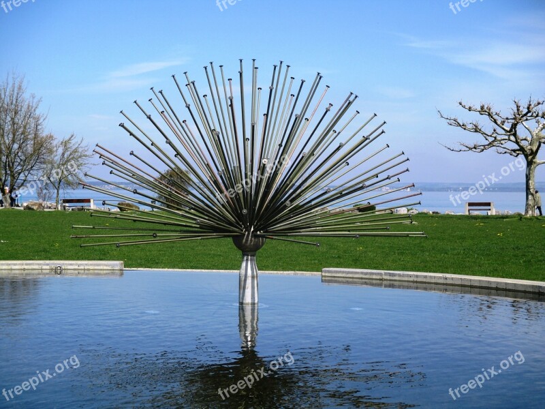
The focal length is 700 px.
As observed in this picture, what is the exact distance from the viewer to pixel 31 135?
5047 cm

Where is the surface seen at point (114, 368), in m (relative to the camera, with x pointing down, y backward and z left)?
(1.49, -6.36, 1.44)

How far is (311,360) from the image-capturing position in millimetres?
6695

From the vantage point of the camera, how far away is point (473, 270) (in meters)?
15.2

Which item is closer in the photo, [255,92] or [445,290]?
[255,92]

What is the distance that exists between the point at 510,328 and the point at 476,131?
3143 cm

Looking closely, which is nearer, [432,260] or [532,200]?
[432,260]

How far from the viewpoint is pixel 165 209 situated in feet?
27.9

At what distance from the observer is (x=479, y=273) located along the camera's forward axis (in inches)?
579

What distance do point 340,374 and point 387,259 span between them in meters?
11.5

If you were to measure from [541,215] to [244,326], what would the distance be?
32.6 m

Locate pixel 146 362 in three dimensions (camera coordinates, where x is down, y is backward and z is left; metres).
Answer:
(1.48, -6.56, 1.18)

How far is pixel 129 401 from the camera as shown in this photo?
5383 millimetres

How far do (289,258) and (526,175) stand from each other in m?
23.5

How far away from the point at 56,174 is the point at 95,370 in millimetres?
50976

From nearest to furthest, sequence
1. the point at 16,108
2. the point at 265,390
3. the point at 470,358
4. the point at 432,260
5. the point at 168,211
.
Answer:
the point at 265,390 < the point at 470,358 < the point at 168,211 < the point at 432,260 < the point at 16,108

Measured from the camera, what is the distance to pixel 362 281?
12594mm

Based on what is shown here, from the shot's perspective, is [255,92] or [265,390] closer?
[265,390]

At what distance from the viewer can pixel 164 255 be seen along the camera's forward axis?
722 inches

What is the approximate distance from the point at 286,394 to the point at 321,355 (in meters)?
1.25

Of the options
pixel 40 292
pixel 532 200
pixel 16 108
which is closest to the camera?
pixel 40 292

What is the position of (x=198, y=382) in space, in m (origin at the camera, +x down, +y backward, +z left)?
(1.52, -5.99, 0.63)

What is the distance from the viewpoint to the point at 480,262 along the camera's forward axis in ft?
54.6
